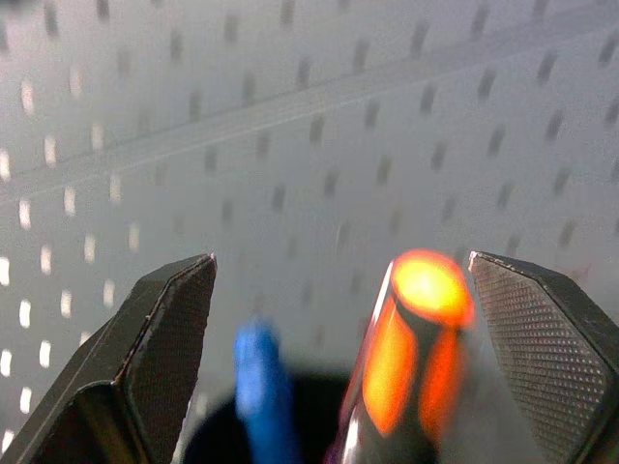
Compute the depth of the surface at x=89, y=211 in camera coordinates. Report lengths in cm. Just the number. 19.3
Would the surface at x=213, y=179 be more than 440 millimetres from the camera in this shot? No
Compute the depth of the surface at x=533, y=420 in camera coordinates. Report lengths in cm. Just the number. 7.7
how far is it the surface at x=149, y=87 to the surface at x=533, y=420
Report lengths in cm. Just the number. 18.9
